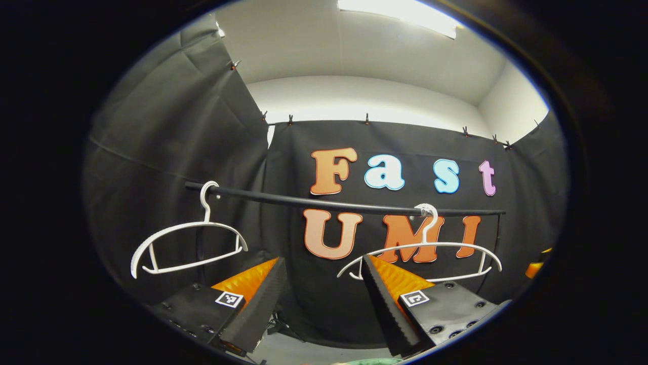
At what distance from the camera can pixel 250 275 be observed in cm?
10.5

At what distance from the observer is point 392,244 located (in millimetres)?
750

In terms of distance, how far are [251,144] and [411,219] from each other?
1100 mm

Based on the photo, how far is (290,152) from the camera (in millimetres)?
1131

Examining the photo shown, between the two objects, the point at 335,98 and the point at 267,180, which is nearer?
the point at 267,180

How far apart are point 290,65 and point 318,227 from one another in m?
2.537

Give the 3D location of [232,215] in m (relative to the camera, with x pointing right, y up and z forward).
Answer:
(-0.452, -0.172, 0.699)

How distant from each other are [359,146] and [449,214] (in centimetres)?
83.6

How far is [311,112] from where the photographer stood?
55.60 inches

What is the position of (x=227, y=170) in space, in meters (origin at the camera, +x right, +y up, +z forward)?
(-0.475, 0.084, 0.695)

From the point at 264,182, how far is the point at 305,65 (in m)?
2.176

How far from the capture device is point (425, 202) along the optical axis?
31.02 inches

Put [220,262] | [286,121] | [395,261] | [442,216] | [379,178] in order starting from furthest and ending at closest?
[286,121], [379,178], [395,261], [220,262], [442,216]

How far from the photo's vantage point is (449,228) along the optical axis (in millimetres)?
686

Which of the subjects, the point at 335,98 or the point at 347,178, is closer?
the point at 347,178

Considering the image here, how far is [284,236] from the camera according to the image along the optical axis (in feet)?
2.933

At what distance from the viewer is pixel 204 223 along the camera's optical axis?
0.795 ft

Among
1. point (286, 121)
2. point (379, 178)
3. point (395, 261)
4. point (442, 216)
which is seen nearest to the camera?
point (442, 216)

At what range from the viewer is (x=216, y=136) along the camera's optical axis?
1.920 feet

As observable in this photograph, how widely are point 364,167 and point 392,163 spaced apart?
0.568ft

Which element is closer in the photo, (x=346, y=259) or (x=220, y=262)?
(x=220, y=262)

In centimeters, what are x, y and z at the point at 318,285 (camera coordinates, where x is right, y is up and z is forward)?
(-3.5, -67.9, 79.7)

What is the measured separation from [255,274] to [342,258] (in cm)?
80.7
